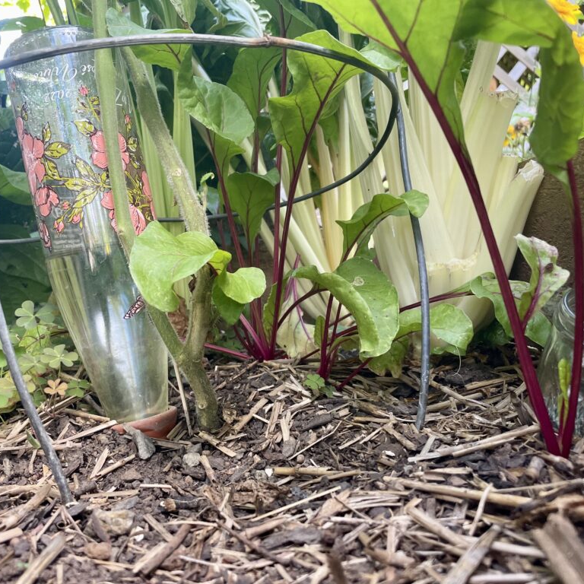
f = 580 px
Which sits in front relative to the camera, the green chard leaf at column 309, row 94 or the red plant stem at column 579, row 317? the red plant stem
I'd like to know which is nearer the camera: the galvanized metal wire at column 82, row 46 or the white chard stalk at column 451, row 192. the galvanized metal wire
